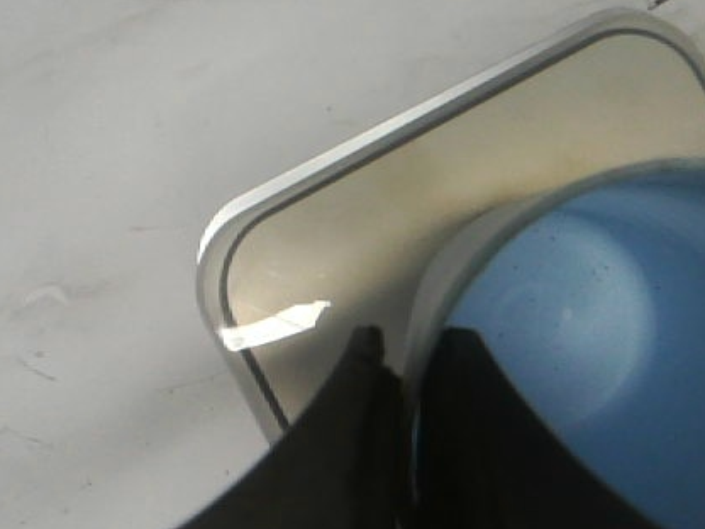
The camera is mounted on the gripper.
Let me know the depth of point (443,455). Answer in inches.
Close to 4.0in.
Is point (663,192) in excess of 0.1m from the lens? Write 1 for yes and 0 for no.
1
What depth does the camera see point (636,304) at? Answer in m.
Approximately 0.186m.
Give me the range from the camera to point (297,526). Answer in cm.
Around 7.2cm.
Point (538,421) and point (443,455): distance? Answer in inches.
approx 0.5in
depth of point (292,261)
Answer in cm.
Roughly 20.3cm.
